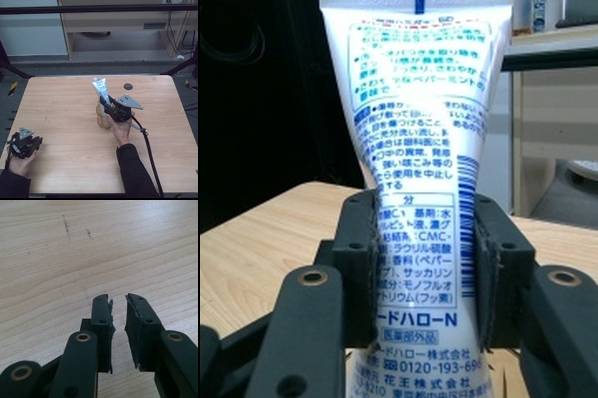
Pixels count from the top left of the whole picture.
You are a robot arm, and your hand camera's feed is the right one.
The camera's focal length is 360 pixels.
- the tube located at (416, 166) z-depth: 8.9 centimeters
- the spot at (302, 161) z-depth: 148.6 centimeters
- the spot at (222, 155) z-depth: 118.8 centimeters
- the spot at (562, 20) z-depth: 125.1 centimeters
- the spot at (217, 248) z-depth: 42.3 centimeters
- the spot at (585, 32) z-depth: 106.0 centimeters
